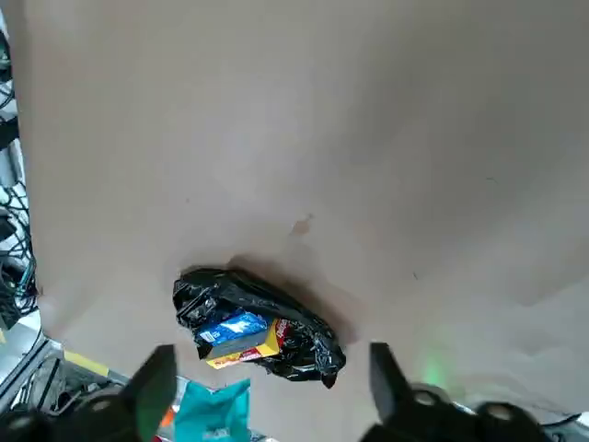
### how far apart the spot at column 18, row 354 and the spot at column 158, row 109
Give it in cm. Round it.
112

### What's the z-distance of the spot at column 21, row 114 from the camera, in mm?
565

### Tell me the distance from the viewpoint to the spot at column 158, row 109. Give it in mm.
497

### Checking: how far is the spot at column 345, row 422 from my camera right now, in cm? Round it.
106

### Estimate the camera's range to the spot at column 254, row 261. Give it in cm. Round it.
67

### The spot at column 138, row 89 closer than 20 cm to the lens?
nope

